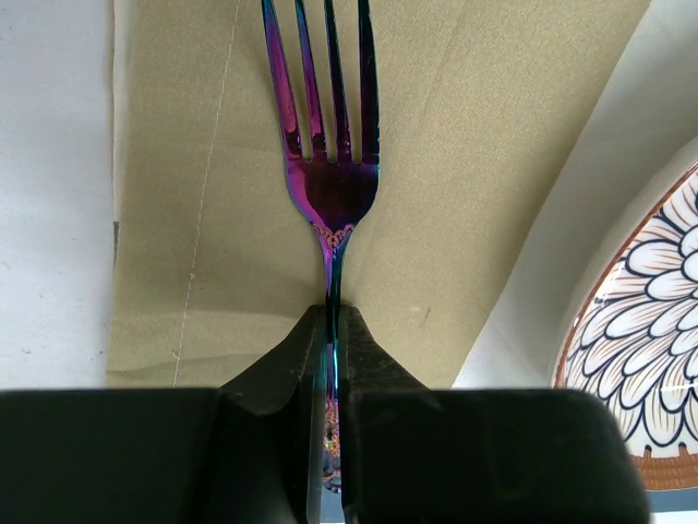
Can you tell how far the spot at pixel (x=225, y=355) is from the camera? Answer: roughly 15 centimeters
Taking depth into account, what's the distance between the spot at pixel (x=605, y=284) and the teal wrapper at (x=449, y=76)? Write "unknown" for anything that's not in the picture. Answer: unknown
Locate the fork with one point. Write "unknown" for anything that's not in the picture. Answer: (x=333, y=186)
